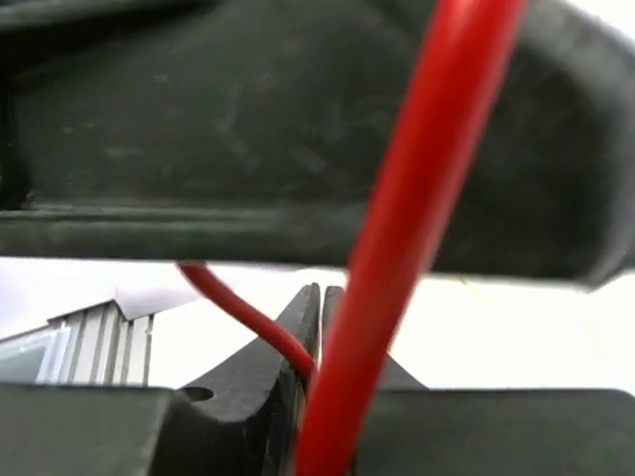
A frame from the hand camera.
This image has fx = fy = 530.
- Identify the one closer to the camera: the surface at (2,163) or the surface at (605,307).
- That would be the surface at (2,163).
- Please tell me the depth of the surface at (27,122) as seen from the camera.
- About 64 millimeters.
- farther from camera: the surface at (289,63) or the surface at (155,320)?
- The surface at (155,320) is the more distant one.
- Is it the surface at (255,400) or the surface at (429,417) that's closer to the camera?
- Closer: the surface at (429,417)
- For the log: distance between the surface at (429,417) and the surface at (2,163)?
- Estimated: 60 millimeters.
